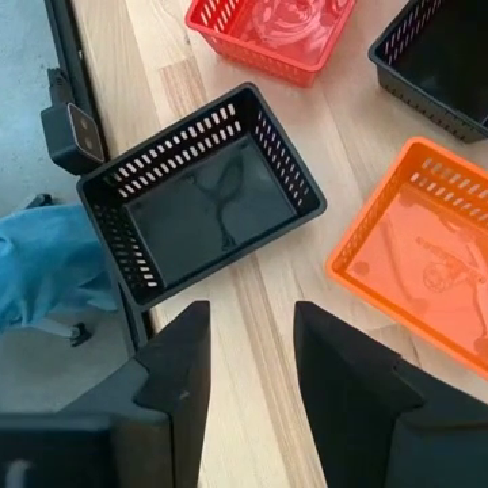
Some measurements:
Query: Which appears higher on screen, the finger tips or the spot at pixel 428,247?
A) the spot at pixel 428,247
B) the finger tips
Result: A
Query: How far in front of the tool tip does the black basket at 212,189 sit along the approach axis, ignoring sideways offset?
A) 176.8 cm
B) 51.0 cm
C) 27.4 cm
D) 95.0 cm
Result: C
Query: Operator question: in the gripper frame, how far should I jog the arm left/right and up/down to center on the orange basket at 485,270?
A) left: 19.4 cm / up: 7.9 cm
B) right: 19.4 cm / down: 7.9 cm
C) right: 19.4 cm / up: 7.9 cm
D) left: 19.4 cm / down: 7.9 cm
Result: B
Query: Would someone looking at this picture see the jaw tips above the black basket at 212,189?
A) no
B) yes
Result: A
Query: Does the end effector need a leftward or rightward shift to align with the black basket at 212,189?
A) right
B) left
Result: B
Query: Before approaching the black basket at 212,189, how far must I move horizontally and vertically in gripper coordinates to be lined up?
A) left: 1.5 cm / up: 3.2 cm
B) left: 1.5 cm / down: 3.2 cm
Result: B
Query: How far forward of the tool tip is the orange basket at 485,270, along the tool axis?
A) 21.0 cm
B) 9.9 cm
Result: A
